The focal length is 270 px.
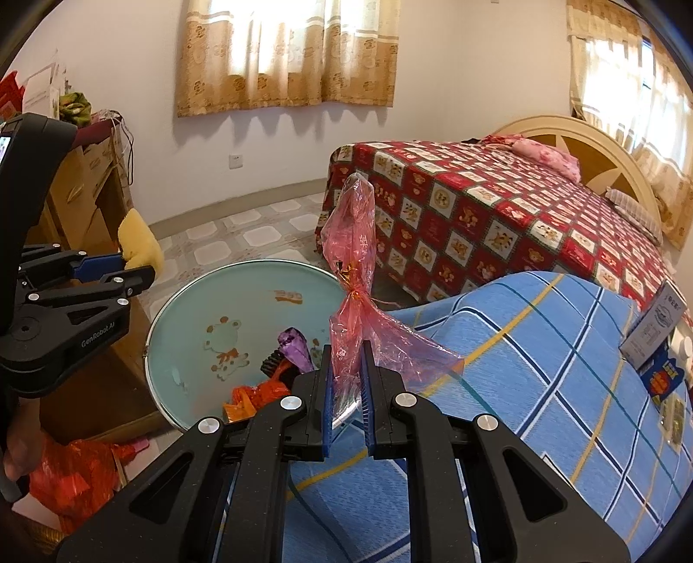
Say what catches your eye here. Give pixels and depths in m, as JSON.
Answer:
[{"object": "pink plastic wrapper", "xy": [350, 242], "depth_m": 0.142}, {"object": "blue checked cover", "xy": [541, 368], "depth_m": 0.193}]

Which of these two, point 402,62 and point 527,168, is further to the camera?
point 402,62

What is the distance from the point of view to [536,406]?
0.542ft

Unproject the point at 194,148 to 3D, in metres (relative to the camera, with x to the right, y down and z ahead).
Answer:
(-0.835, -0.767, 1.200)

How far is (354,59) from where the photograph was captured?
1.319 metres

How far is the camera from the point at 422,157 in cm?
77.7

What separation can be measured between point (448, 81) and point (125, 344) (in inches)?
118.18

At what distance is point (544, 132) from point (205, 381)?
106.21 inches

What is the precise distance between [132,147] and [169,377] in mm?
1449

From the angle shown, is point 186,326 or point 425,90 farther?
point 425,90

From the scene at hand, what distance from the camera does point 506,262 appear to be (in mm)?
577

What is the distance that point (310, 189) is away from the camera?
186.9 cm

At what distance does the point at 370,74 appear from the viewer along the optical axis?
1.466 metres

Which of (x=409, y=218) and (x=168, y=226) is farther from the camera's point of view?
(x=168, y=226)

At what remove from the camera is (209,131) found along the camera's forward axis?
1194 mm

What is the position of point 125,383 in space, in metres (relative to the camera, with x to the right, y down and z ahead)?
(-0.495, 0.227, 0.428)

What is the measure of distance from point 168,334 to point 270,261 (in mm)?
142

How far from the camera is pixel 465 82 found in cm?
189.5
